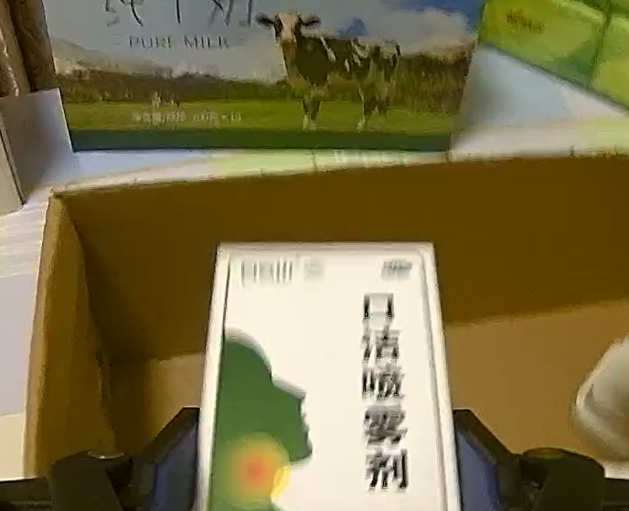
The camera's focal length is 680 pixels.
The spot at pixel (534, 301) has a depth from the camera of 37.3 cm.
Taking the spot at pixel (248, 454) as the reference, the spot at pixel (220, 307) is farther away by 2.3 cm.
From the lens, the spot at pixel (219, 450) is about 12.8 cm away.
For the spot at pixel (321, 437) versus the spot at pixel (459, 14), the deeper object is the spot at pixel (459, 14).
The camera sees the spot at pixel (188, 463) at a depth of 12.3 cm.
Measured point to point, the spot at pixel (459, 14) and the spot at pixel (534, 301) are 17.6 cm apart.
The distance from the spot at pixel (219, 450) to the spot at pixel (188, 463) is 0.8 cm.
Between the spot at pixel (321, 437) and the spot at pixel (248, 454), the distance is 1.5 cm.
